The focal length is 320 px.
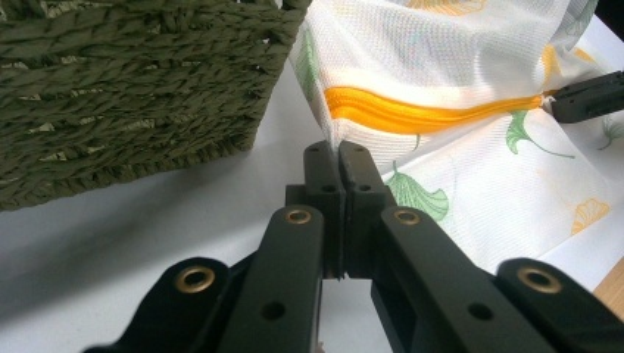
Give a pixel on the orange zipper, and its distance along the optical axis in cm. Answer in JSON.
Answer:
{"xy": [412, 112], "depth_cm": 16.5}

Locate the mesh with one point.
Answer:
(458, 44)

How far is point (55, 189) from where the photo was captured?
0.098 meters

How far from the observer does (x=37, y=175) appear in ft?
0.295

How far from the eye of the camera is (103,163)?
0.327 ft

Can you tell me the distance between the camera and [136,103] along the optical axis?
8.4 cm

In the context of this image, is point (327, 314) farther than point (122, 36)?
Yes

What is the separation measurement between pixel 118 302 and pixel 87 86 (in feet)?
0.214

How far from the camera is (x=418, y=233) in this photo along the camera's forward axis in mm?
72

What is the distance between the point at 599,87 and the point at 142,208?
0.953ft

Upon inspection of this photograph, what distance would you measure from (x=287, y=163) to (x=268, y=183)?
0.014 m

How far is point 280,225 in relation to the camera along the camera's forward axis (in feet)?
0.243

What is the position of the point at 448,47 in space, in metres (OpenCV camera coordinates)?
(0.072, -0.068, 0.169)

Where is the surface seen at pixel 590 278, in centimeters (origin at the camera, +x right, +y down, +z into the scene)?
(16.1, 5.9, 18.4)

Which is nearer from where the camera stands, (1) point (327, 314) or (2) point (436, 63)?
(1) point (327, 314)

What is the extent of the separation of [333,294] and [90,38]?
10.8 centimetres

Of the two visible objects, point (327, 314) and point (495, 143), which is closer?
point (327, 314)

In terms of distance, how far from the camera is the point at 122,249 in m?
0.105

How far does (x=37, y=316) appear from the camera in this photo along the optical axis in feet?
0.294
